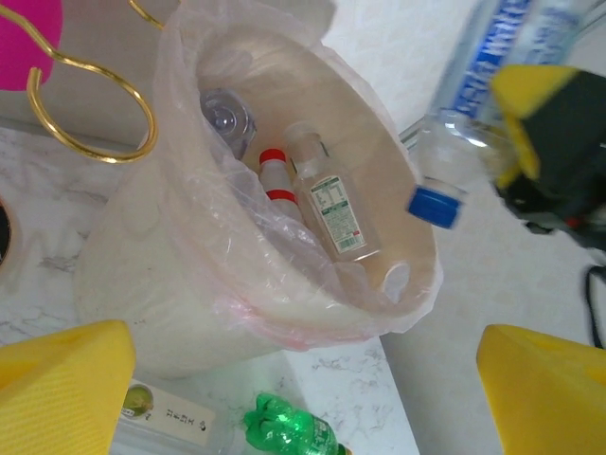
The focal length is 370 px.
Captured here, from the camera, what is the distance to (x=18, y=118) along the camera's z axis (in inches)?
17.05

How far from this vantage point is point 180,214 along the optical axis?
0.21m

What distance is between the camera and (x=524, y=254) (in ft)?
2.02

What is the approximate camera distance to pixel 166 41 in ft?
0.64

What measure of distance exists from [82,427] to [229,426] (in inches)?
16.44

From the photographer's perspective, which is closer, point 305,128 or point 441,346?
point 305,128

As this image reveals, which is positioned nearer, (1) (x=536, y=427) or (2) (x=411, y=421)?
(1) (x=536, y=427)

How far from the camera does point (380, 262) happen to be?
36.4cm

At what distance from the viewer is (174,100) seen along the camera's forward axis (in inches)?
7.13

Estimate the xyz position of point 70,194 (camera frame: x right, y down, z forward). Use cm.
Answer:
(-27.6, -3.7, 43.9)

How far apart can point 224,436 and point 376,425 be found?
327 millimetres

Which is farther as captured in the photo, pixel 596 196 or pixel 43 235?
pixel 43 235

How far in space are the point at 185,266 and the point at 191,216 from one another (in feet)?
0.14

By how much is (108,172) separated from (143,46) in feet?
0.56

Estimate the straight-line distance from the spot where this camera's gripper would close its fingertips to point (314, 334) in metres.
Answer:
0.15

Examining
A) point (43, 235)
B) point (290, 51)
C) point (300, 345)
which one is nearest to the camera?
point (300, 345)

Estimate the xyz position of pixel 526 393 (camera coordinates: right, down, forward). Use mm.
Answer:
(46, 35, 76)

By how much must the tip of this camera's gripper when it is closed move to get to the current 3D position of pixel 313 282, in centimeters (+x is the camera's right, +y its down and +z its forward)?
(0.6, 0.1, 10.6)

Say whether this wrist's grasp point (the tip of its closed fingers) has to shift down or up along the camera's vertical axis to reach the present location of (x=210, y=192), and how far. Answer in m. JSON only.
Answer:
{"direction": "up", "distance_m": 0.046}

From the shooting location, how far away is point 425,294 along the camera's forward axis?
11.11 inches

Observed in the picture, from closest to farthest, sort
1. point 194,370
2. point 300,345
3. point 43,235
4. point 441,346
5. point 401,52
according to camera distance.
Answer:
1. point 300,345
2. point 194,370
3. point 43,235
4. point 401,52
5. point 441,346

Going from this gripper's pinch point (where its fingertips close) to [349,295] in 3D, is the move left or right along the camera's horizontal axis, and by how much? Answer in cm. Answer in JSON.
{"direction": "right", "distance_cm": 2.7}

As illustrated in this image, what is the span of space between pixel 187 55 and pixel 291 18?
17.0 centimetres

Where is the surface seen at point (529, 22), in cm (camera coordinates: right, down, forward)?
(13.1, -11.7, 21.1)

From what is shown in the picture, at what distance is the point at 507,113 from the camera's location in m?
0.20

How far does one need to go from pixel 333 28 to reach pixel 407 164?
0.678ft

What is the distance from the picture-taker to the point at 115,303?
0.32m
